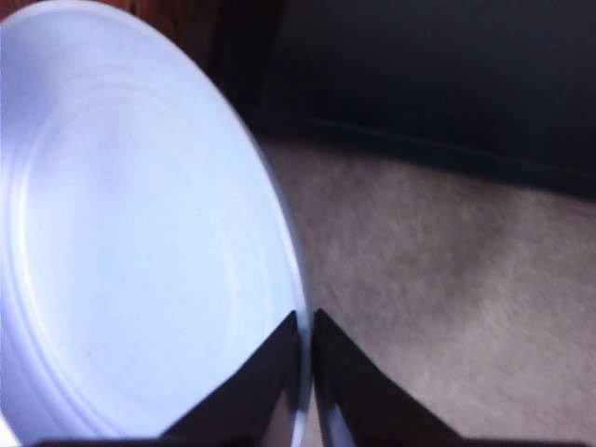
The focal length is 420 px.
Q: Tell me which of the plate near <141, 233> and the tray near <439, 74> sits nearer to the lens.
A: The plate.
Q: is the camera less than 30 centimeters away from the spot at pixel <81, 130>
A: Yes.
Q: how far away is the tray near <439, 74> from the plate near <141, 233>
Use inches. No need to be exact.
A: 6 inches.
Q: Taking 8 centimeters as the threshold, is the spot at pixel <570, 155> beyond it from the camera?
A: Yes.
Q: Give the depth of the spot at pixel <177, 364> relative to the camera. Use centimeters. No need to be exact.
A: 16 centimeters.
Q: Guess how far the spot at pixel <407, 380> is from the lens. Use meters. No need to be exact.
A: 0.20 meters.
